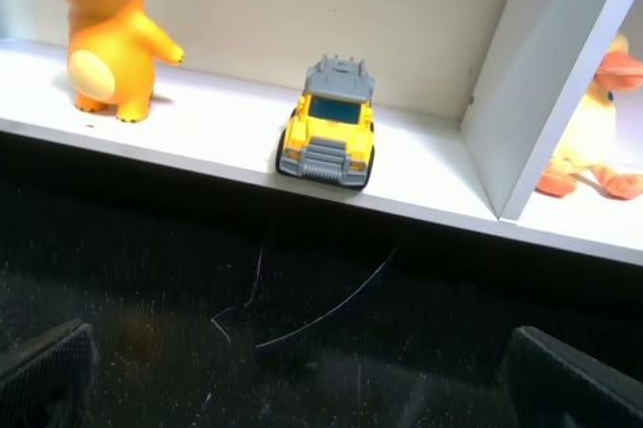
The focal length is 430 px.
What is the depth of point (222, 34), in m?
0.447
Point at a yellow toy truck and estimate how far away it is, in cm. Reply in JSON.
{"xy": [326, 149], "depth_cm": 26.3}
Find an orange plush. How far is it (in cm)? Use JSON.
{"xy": [117, 41], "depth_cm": 30.6}
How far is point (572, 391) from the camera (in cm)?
7.4
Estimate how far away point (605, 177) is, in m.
0.334
